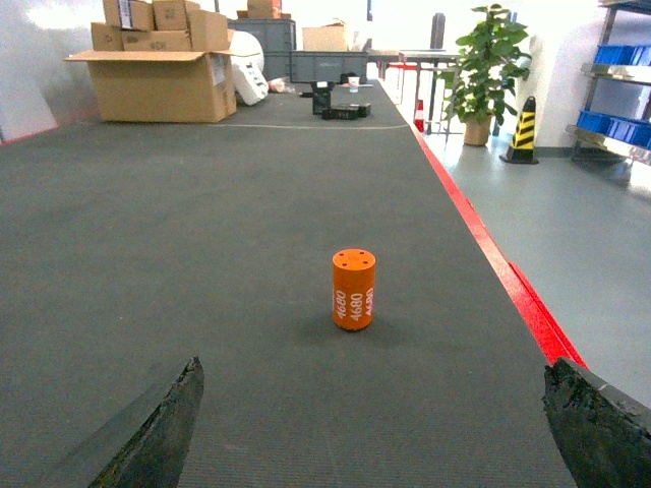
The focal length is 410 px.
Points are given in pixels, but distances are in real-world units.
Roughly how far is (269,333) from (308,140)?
948 millimetres

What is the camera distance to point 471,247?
0.627 m

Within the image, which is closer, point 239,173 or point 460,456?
point 460,456

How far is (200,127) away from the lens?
1.459m

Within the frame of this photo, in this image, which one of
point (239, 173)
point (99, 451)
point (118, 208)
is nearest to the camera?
point (99, 451)

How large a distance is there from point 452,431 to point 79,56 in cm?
163.8

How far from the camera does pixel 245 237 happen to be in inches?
25.92

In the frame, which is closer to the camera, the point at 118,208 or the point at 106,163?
the point at 118,208

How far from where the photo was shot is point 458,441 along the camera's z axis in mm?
319

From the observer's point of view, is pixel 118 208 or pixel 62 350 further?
pixel 118 208

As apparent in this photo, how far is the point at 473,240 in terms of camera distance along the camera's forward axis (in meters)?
0.650

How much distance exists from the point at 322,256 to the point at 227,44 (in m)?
1.395

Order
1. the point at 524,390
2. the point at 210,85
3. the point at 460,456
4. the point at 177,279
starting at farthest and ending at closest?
the point at 210,85
the point at 177,279
the point at 524,390
the point at 460,456

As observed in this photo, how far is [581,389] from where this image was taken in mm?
85

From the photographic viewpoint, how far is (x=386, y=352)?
1.341 ft

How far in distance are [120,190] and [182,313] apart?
516mm

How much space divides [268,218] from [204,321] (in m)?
0.311

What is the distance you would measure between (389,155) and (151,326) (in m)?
0.835

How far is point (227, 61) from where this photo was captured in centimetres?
162.2

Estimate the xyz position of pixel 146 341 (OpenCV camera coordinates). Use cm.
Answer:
(-19.2, 9.2, 42.7)

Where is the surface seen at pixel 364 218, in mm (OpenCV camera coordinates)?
(61, -63, 734)

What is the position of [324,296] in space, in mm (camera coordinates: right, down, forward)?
(-7, 53, 498)

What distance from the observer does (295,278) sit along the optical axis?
0.541 m
